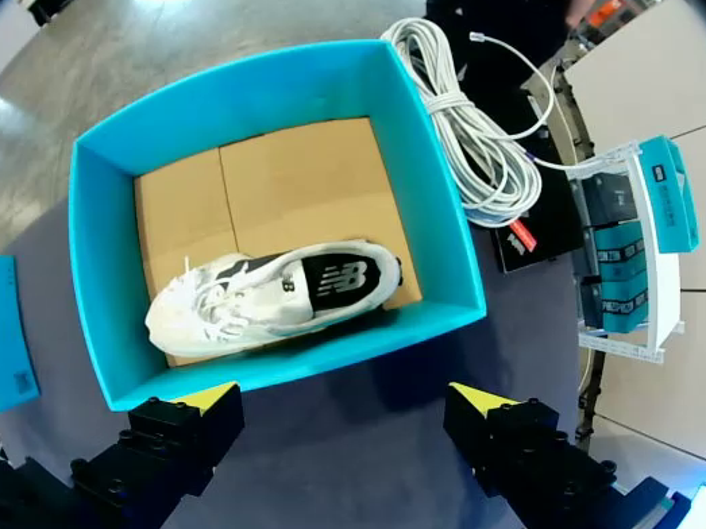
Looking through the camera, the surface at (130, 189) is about 30.4 cm away.
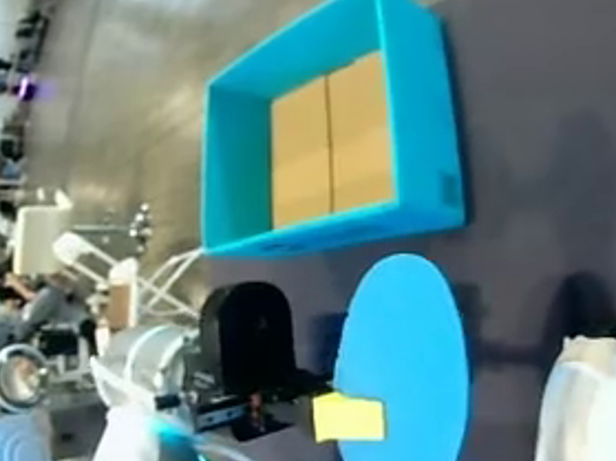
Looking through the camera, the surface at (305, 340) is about 73.4 cm away.
